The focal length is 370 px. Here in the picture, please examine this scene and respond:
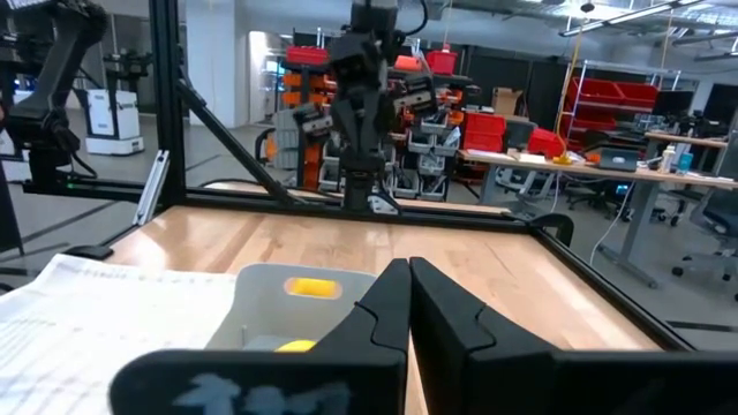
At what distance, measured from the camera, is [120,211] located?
8.634ft

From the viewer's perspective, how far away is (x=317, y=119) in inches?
20.00

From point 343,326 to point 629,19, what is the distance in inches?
205.63

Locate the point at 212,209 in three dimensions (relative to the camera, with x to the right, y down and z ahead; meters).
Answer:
(-0.300, 0.003, 0.703)

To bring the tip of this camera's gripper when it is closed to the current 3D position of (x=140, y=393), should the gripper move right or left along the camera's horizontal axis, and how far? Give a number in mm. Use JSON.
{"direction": "left", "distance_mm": 33}

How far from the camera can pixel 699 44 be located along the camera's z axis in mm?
3987

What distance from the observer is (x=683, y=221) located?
3.828 m

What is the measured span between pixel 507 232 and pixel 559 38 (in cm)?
428.3

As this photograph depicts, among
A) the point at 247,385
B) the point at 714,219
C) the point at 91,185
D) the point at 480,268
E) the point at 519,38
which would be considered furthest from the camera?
the point at 519,38

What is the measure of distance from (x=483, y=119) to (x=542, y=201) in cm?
143.5

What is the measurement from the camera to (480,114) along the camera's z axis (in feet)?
7.321

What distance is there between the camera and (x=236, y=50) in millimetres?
4385

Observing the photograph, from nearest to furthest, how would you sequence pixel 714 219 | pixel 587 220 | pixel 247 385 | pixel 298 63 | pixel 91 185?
pixel 247 385 < pixel 91 185 < pixel 298 63 < pixel 714 219 < pixel 587 220

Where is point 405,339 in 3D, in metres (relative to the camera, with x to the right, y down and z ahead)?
(0.006, 0.022, 0.060)

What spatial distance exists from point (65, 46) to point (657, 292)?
303.8 centimetres

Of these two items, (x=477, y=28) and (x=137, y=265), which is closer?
(x=137, y=265)

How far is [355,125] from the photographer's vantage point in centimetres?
47.2

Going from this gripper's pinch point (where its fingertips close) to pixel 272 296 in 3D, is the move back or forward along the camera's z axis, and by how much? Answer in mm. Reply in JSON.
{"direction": "forward", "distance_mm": 258}

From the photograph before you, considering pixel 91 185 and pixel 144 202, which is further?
pixel 91 185

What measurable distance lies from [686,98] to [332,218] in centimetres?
434.9

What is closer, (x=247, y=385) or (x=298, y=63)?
(x=247, y=385)

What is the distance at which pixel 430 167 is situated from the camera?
2.228 m

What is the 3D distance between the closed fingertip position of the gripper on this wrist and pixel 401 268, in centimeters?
1.4

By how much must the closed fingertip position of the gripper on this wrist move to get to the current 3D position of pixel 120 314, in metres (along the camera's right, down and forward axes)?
(-0.262, 0.089, 0.260)

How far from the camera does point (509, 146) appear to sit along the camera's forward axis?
255.4cm

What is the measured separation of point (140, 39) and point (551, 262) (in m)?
4.633

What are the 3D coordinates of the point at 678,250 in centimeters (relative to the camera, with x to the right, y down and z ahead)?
(258.9, 36.3, 307.1)
